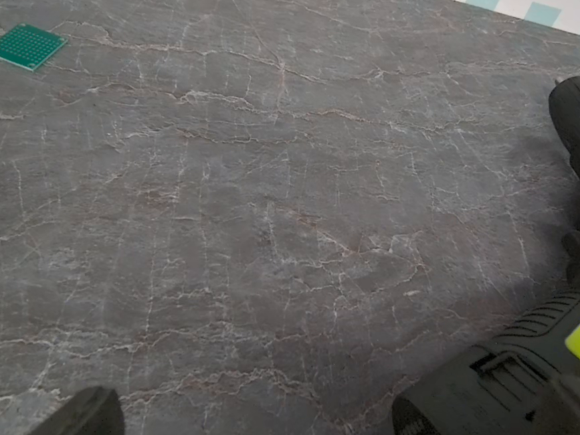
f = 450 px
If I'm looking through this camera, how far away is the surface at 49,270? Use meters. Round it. 0.20
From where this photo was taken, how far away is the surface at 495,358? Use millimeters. 156
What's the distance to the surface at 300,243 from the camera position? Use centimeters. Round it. 22
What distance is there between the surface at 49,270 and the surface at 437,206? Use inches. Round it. 7
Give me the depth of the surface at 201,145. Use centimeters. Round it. 24
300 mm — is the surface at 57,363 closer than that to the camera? Yes.
